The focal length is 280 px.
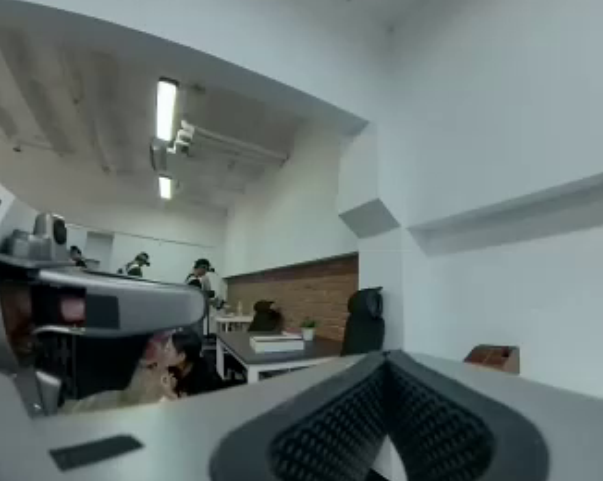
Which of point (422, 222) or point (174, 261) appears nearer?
point (422, 222)

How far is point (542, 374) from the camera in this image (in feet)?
2.576

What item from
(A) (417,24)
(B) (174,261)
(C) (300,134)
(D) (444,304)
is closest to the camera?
(D) (444,304)

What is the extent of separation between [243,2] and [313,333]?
232.6cm

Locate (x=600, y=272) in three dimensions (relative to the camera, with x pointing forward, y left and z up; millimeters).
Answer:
(633, -1043, -148)

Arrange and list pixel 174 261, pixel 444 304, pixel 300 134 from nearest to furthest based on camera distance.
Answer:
1. pixel 444 304
2. pixel 300 134
3. pixel 174 261

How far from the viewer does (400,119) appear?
1573 millimetres

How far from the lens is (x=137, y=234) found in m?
5.659

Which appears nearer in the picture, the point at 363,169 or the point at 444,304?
the point at 444,304

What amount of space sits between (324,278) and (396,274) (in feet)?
3.747

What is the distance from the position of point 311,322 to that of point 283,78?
183.7 centimetres

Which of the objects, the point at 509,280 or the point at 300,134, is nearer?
the point at 509,280

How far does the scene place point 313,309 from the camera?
2.598m

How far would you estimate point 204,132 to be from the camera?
3054 millimetres

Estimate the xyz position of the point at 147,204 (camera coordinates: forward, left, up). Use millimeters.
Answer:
(5815, 3257, 695)

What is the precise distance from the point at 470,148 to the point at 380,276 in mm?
839

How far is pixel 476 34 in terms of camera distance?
1.056m

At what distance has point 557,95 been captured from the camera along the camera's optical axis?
2.233ft

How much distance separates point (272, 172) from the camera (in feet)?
13.269

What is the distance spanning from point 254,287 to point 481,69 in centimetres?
406.6

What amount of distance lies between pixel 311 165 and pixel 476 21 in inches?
79.35

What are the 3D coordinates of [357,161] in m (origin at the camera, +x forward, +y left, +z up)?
(1.621, -0.327, 0.477)

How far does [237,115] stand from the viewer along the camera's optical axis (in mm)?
3250
